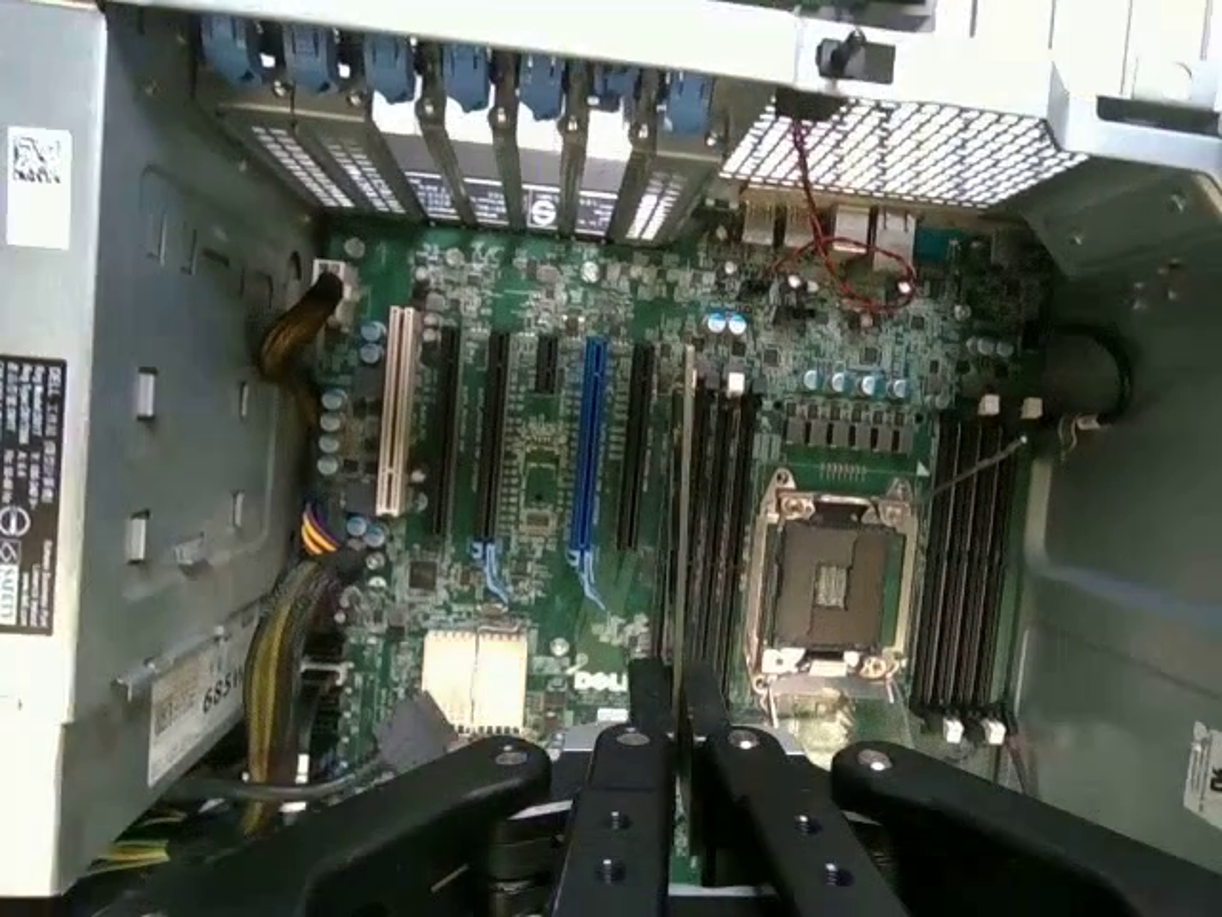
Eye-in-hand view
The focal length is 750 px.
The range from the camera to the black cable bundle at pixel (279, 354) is 256mm.
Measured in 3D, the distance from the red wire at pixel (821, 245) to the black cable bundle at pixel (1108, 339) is 128mm.
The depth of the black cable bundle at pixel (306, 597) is 248mm.
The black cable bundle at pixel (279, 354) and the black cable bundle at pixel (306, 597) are 83mm apart.
